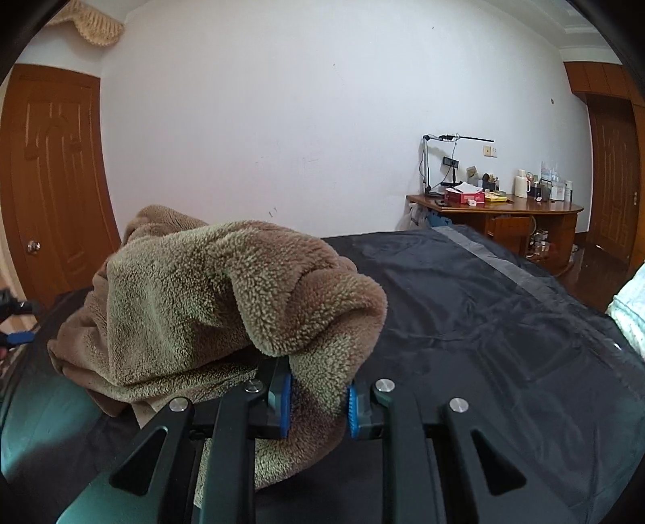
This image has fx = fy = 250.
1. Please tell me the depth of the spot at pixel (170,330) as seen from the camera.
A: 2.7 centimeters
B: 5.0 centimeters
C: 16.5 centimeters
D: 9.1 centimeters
D
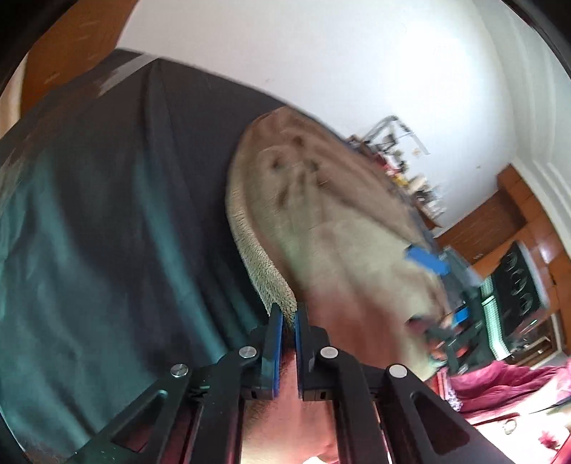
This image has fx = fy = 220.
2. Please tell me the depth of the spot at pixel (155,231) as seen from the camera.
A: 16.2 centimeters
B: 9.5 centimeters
A
